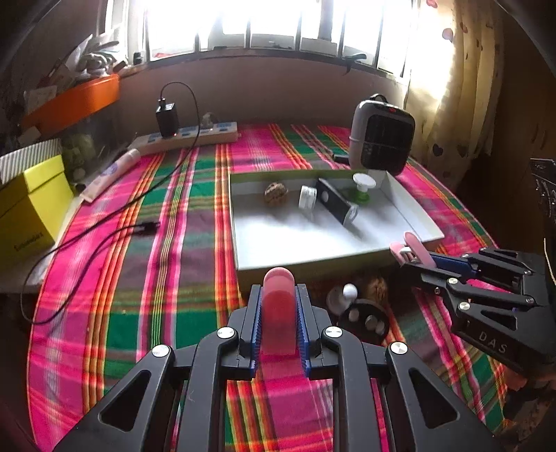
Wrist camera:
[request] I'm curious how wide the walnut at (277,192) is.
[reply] 2.7 cm
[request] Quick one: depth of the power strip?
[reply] 39.9 cm
